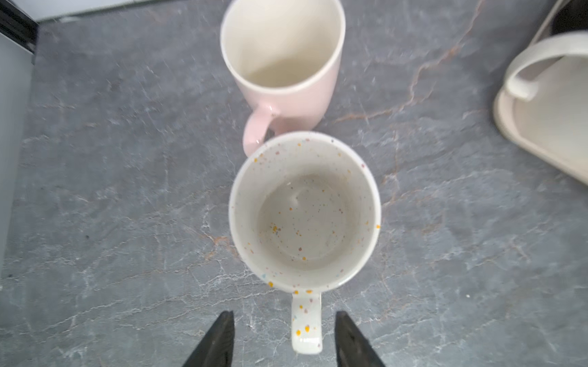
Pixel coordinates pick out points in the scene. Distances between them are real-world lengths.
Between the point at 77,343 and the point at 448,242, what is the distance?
0.38 meters

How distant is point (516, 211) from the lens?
0.21 m

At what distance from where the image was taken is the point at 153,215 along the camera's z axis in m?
0.24

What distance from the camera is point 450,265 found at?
0.21 metres

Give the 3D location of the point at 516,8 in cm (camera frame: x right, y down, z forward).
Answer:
(22.6, -16.7, 25.0)

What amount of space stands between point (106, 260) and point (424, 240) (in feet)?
1.07

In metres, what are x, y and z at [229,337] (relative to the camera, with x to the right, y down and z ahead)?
(-0.024, 0.054, 0.082)

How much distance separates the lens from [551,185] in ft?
0.70

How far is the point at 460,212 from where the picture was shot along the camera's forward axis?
21.6cm

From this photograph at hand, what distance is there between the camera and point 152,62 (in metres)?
0.28

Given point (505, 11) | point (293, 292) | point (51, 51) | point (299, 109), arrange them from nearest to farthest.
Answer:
1. point (293, 292)
2. point (299, 109)
3. point (505, 11)
4. point (51, 51)

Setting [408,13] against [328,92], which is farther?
[408,13]

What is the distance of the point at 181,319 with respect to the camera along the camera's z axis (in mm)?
219

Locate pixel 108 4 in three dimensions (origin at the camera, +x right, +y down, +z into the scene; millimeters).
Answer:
(-270, -243, 328)

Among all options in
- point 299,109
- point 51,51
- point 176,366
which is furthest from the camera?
point 51,51

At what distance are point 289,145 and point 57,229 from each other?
297mm

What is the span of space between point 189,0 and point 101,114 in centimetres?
17.4

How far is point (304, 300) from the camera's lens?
13.8cm

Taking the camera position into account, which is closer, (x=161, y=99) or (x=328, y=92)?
(x=328, y=92)

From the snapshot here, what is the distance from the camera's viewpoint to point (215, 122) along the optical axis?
25.7 cm

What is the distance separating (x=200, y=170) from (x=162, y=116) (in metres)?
0.08

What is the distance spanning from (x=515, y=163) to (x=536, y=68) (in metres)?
0.08

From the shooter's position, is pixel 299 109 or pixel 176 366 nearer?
pixel 299 109
